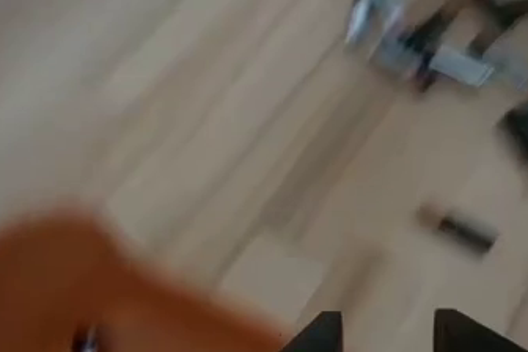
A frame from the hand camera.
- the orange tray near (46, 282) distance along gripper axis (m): 0.08
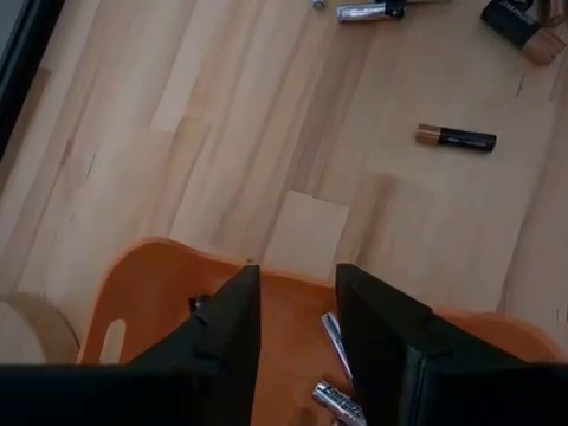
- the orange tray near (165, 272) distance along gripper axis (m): 0.09
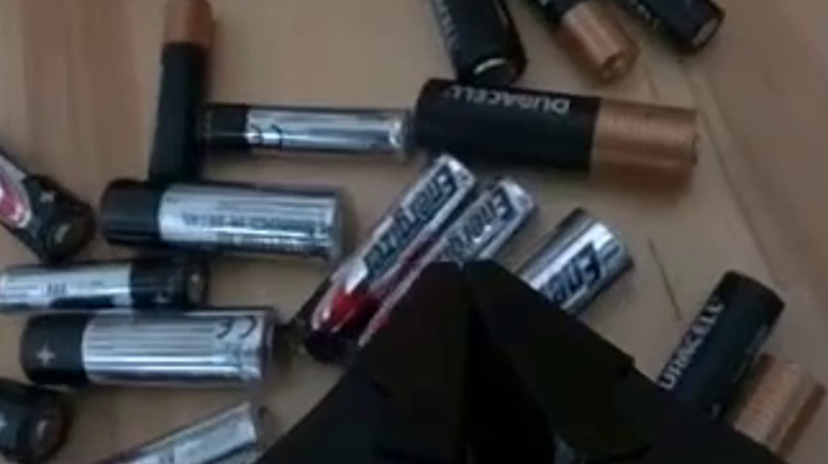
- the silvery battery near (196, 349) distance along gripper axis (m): 0.03
